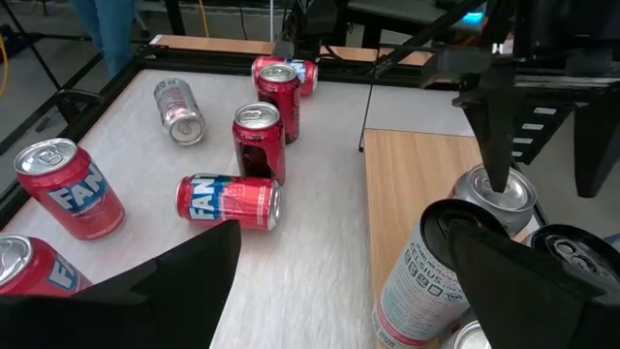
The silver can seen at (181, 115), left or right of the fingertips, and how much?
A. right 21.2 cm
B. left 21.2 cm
B.
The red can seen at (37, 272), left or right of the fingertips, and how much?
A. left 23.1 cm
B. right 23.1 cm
A.
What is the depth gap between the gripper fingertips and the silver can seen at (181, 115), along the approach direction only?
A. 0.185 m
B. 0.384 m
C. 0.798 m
B.
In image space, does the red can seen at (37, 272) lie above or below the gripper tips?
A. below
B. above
A.
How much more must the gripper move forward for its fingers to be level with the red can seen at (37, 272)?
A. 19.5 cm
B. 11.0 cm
B.
